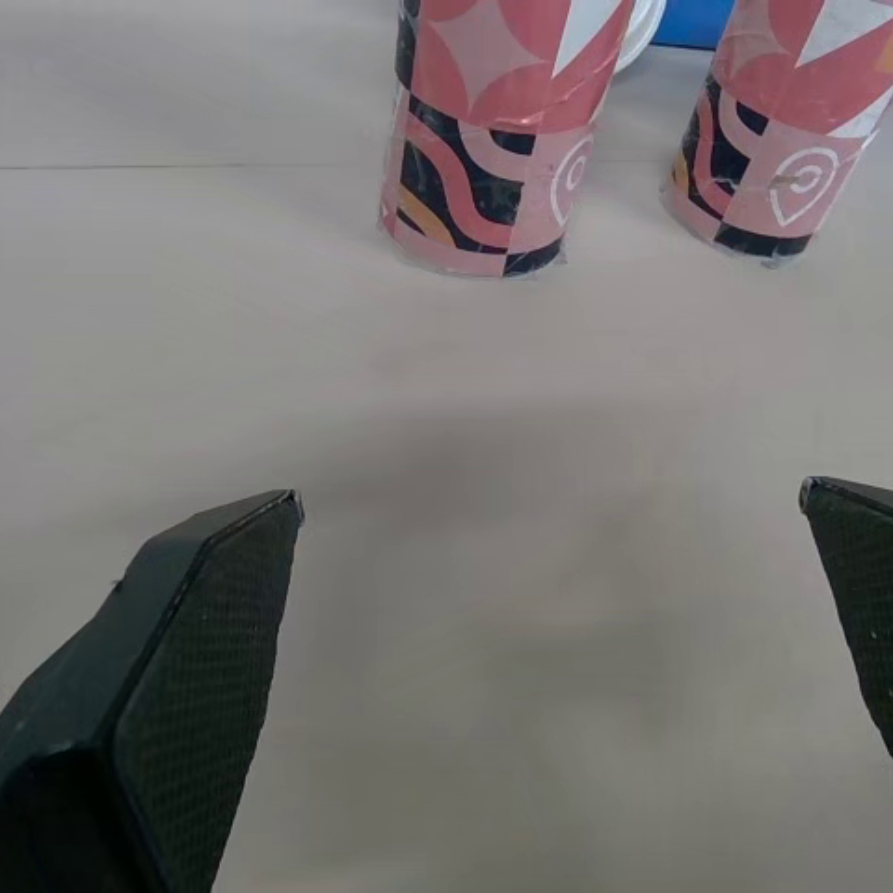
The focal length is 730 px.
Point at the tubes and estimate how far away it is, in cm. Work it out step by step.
Position in the image: (492, 138)
Opposite edges: (393, 122), (590, 142)
Size in pixels = sqrt((590 - 393)^2 + (142 - 122)^2) = 198 px
True size ≈ 6.0 cm
Depth = focal length * true size / size in pixels = 730 * 6.0 / 198 = 22.1 cm
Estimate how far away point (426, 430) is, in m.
0.189
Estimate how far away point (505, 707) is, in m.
0.139
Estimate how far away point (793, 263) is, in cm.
29.4
